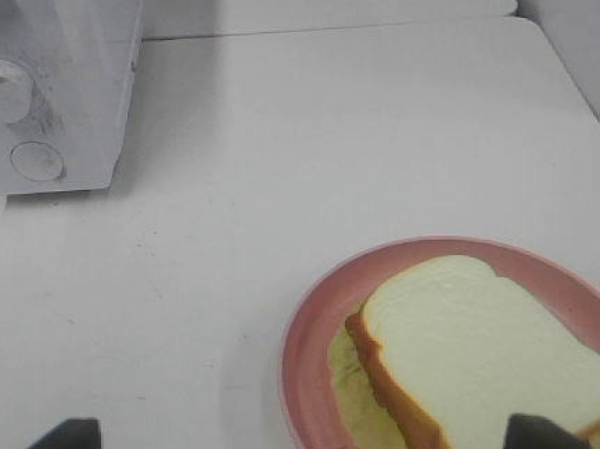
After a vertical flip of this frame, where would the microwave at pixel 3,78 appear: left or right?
left
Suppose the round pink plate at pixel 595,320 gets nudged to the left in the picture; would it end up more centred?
yes
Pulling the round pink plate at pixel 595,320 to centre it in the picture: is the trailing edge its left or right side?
right
